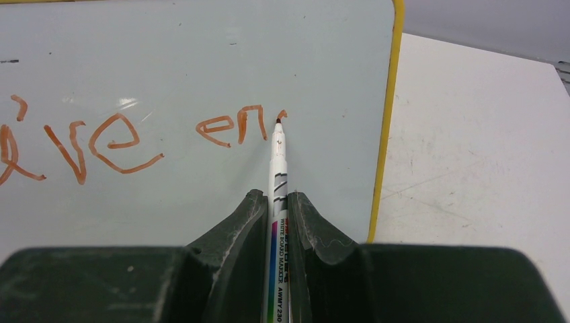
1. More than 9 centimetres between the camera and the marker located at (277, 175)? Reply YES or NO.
YES
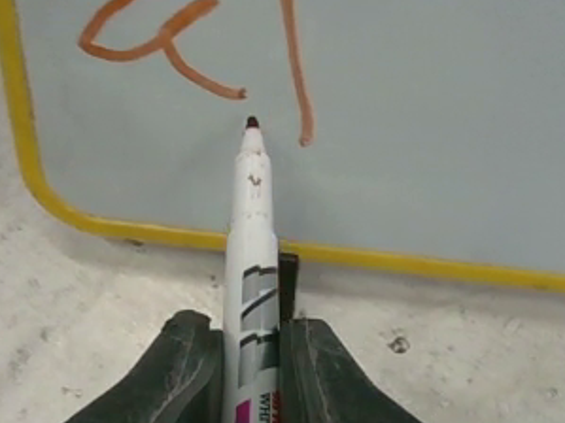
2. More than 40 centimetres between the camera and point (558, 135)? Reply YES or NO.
NO
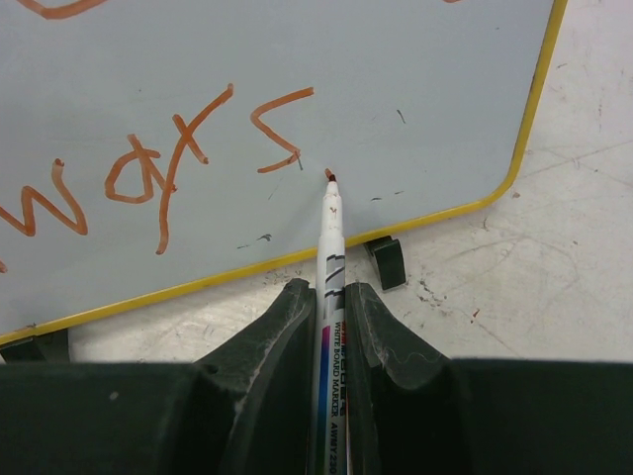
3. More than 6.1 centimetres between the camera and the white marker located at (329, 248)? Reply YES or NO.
YES
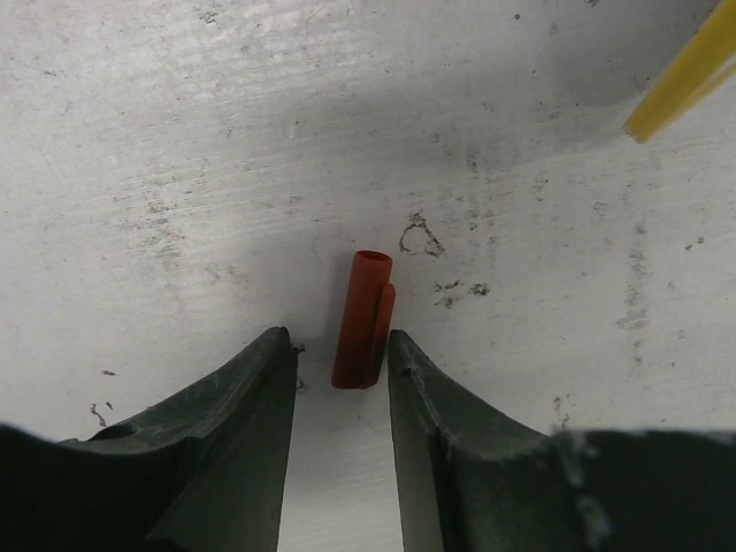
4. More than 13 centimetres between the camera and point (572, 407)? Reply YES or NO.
YES
